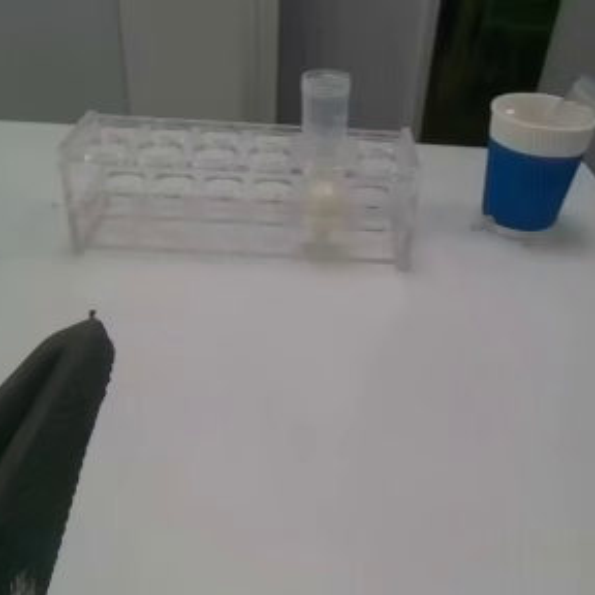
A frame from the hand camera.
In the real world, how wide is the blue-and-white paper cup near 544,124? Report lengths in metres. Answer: 0.064 m
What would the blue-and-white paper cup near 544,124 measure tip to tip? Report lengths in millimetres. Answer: 100 mm
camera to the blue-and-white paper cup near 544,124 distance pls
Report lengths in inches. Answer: 19.6 in
